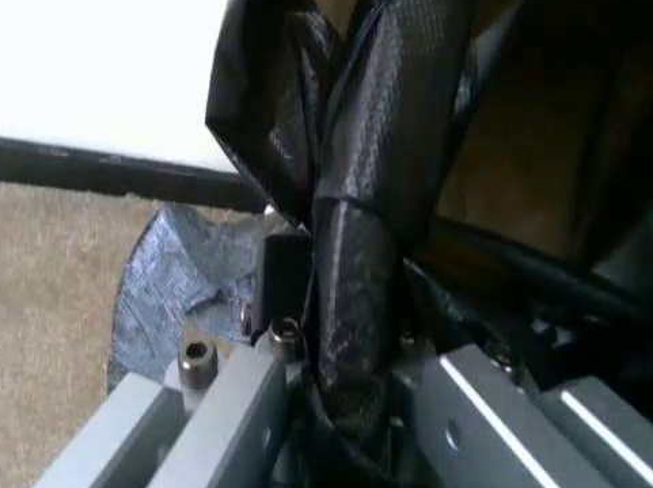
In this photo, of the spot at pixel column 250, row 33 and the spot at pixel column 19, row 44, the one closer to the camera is the spot at pixel column 250, row 33.
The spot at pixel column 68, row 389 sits 430 mm from the camera.
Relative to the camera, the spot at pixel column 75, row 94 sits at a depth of 448 mm.
